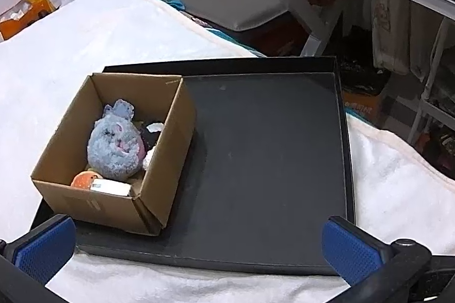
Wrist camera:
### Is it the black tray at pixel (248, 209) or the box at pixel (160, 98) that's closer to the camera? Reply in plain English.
When the black tray at pixel (248, 209) and the box at pixel (160, 98) are compared by distance to the camera, the closer is the black tray.

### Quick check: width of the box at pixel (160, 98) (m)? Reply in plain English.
The span of the box at pixel (160, 98) from edge to edge is 0.179m.

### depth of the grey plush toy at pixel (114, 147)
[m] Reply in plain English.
The grey plush toy at pixel (114, 147) is at a depth of 0.506m.

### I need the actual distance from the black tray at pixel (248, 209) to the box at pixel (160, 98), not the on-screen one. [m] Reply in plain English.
As the crow flies, the black tray at pixel (248, 209) to the box at pixel (160, 98) is 0.207m.

